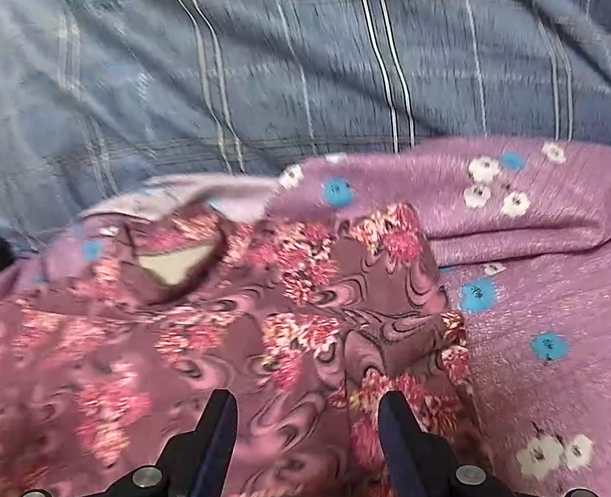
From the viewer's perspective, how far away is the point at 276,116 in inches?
12.91

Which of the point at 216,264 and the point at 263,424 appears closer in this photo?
the point at 263,424

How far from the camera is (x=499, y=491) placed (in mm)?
62

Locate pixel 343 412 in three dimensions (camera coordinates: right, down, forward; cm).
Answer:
(1.8, 7.8, 17.8)

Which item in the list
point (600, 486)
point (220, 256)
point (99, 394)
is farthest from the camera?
point (220, 256)

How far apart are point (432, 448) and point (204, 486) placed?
0.172ft

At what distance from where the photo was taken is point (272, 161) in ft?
1.13

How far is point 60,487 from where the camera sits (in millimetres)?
171

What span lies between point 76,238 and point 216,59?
229 mm

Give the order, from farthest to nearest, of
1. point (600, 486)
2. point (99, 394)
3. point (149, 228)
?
point (149, 228) > point (99, 394) > point (600, 486)

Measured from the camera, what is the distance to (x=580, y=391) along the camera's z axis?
176 millimetres

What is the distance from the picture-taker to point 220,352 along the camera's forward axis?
0.719 ft

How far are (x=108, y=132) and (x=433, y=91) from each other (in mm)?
296

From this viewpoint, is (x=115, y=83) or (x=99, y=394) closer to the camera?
(x=99, y=394)

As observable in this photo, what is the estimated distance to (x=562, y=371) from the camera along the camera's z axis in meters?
0.19

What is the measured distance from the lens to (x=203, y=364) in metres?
0.22

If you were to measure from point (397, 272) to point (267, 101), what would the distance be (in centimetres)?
18.6

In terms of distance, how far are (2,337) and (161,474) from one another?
317mm

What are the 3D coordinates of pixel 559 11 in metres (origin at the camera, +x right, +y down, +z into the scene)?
(0.218, -0.215, 0.251)

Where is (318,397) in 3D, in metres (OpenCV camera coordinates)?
(0.006, 0.073, 0.186)

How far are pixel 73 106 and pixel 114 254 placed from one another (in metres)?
0.16

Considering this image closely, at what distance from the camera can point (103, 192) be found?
14.45 inches

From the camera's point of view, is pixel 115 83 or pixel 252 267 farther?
pixel 115 83
